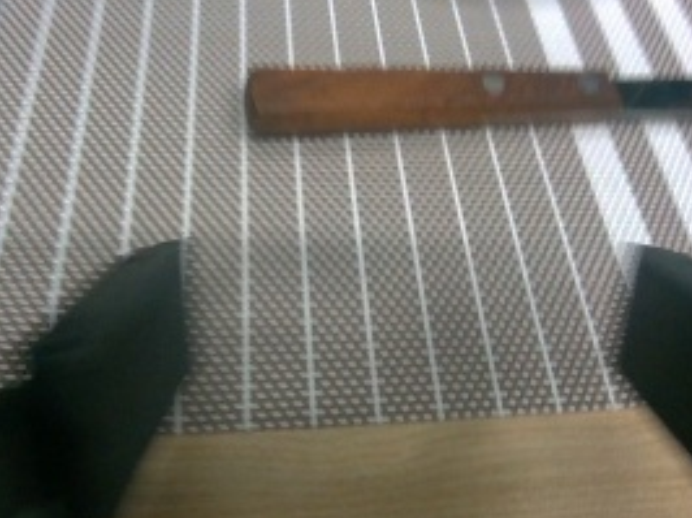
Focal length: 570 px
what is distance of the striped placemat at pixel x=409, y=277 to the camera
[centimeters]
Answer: 12.7 centimeters
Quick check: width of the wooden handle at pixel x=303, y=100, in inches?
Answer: 0.5 inches
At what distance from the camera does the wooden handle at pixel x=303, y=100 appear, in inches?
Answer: 5.2 inches
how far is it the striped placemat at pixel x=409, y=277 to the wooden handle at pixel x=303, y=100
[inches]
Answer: 1.9 inches
